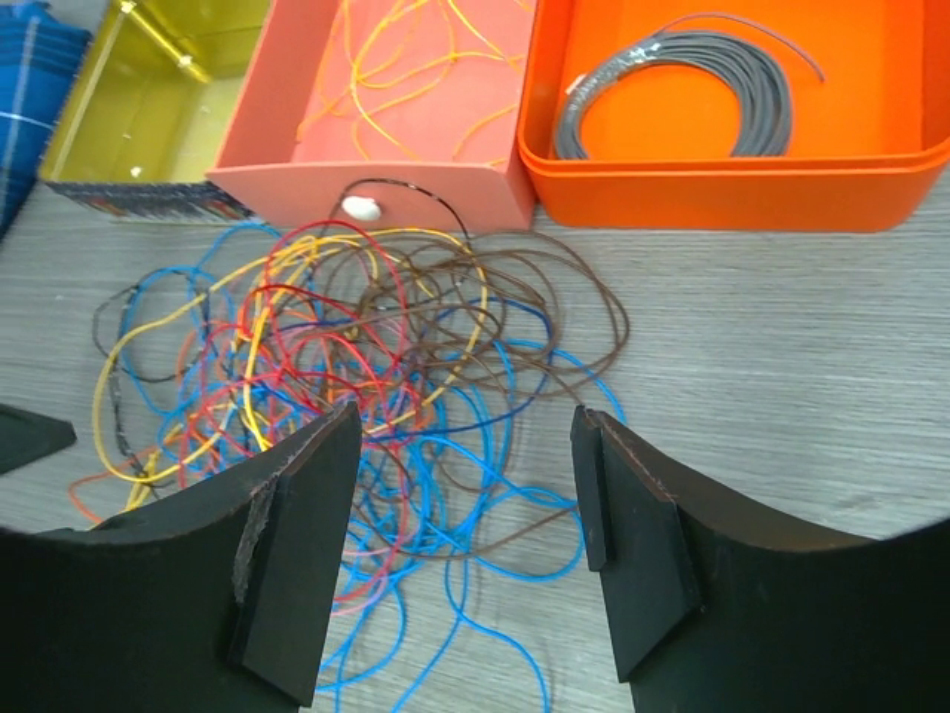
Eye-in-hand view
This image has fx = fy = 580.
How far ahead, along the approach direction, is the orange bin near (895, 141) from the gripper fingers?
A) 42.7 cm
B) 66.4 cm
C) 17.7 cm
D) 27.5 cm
C
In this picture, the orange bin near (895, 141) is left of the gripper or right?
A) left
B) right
B
